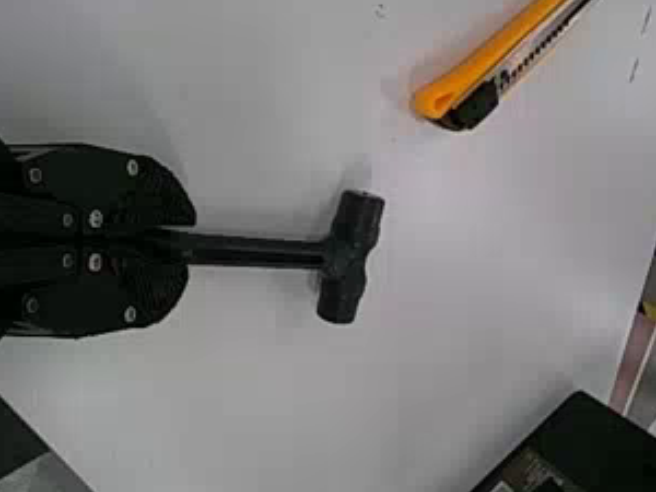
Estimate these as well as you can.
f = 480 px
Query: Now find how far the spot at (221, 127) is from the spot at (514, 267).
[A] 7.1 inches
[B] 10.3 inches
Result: B
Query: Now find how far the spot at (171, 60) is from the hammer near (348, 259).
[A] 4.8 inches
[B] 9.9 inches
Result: A
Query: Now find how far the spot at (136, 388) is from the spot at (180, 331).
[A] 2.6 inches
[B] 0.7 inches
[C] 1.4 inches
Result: C
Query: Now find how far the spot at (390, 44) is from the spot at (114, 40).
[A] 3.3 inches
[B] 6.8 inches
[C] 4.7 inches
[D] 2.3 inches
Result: C
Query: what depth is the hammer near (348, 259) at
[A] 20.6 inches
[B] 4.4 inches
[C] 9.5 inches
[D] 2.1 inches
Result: C
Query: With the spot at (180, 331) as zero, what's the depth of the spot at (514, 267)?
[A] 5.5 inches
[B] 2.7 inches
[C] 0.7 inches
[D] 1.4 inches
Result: A
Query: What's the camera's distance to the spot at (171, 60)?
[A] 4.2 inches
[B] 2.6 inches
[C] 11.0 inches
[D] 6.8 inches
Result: D
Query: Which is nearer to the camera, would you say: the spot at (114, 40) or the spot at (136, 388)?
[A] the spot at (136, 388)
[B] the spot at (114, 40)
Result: B
